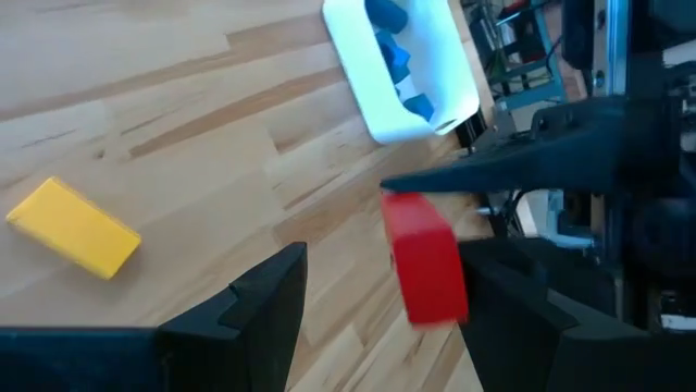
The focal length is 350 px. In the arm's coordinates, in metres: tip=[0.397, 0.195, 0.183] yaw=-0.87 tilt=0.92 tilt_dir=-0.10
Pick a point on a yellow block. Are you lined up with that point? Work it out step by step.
Yellow block: pixel (57, 217)
Spot straight below the gripper: (173, 275)
Offset right in the picture ≈ -0.072 m
Offset up in the picture ≈ 0.031 m
Picture right, in the arm's axes = (cos(yaw), sin(yaw)) = (cos(-0.87), sin(-0.87)) = (0.645, -0.764)
Picture up, in the arm's axes = (-sin(yaw), cos(yaw)) = (0.764, 0.645)
Move = offset right × picture right + offset up × picture up = -0.072 × (0.645, -0.764) + 0.031 × (0.764, 0.645) = (-0.023, 0.075) m
Target = tip + move = (0.397, 0.195) + (-0.023, 0.075) = (0.374, 0.270) m
Distance to move = √((-0.023)² + 0.075²) = 0.078 m
Lined up (within 0.02 m)? 0.078 ≥ 0.02, so no
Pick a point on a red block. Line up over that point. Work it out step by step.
Red block: pixel (419, 230)
Spot straight below the gripper: (173, 275)
Offset right in the picture ≈ -0.015 m, after correcting for the viewing angle (in raw pixels, the point is right of the landing spot)
Offset up in the picture ≈ 0.005 m
Picture right, in the arm's axes = (cos(yaw), sin(yaw)) = (cos(-0.87), sin(-0.87)) = (0.645, -0.764)
Picture up, in the arm's axes = (-sin(yaw), cos(yaw)) = (0.764, 0.645)
Move = offset right × picture right + offset up × picture up = -0.015 × (0.645, -0.764) + 0.005 × (0.764, 0.645) = (-0.006, 0.015) m
Target = tip + move = (0.397, 0.195) + (-0.006, 0.015) = (0.391, 0.210) m
Distance to move = √((-0.006)² + 0.015²) = 0.016 m
Lined up before the move (within 0.02 m)? 0.016 < 0.02, so yes
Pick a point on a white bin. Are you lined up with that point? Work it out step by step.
White bin: pixel (440, 77)
Spot straight below the gripper: (173, 275)
Offset right in the picture ≈ 0.287 m
Offset up in the picture ≈ 0.259 m
Picture right, in the arm's axes = (cos(yaw), sin(yaw)) = (cos(-0.87), sin(-0.87)) = (0.645, -0.764)
Picture up, in the arm's axes = (-sin(yaw), cos(yaw)) = (0.764, 0.645)
Move = offset right × picture right + offset up × picture up = 0.287 × (0.645, -0.764) + 0.259 × (0.764, 0.645) = (0.383, -0.052) m
Target = tip + move = (0.397, 0.195) + (0.383, -0.052) = (0.780, 0.143) m
Distance to move = √(0.383² + (-0.052)²) = 0.387 m
Lined up (within 0.02 m)? 0.387 ≥ 0.02, so no
